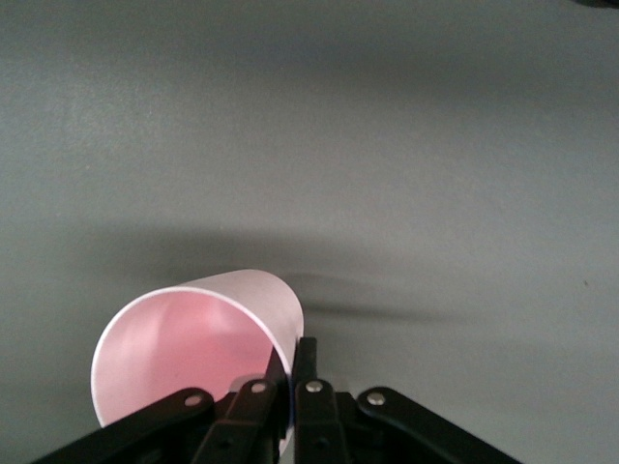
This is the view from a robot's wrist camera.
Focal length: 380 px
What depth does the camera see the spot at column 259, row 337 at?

roughly 21.5 cm

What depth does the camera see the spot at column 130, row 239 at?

roughly 23.7 cm

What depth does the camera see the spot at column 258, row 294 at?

roughly 15.8 cm

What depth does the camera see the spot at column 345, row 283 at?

roughly 23.7 cm

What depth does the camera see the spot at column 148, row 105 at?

roughly 22.9 cm

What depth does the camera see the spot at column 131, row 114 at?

roughly 22.9 cm

